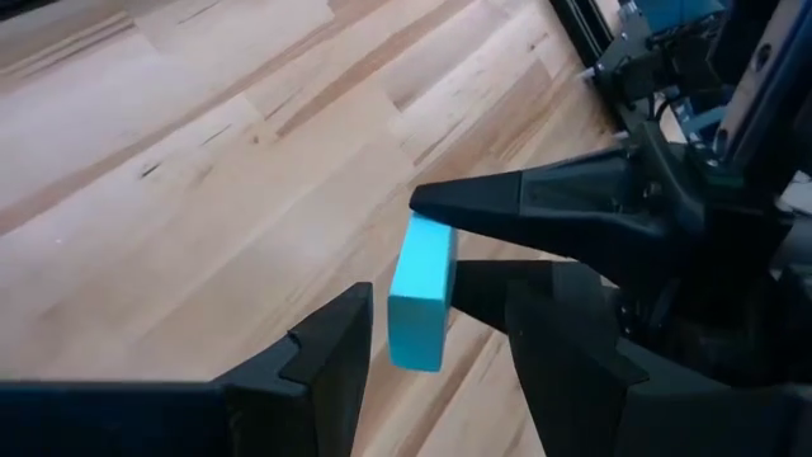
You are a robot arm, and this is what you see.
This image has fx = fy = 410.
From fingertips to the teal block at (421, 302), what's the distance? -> Around 7 millimeters, I'd say.
